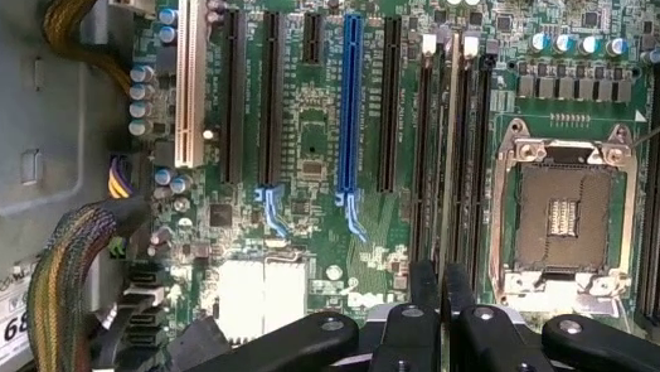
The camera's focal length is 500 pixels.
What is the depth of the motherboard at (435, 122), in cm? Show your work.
Physical size ≈ 27.3 cm
Endpoints: (133, 134), (651, 114)
Apparent size = sqrt((651 - 133)^2 + (134 - 114)^2) = 518 px
Distance from the camera = focal length * physical size / apparent size = 500 * 27.3 / 518 = 26.4 cm
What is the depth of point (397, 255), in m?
0.269
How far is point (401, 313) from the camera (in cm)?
11.3
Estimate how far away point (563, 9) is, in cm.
26.2
